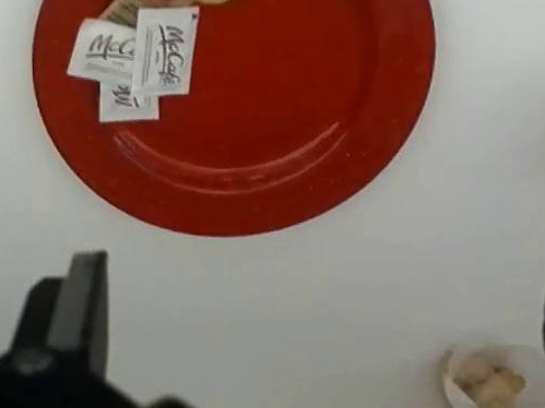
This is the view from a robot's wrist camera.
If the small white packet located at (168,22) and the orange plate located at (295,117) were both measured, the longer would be the orange plate.
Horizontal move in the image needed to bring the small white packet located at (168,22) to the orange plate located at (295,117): right.
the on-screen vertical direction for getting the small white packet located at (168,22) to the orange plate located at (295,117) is down
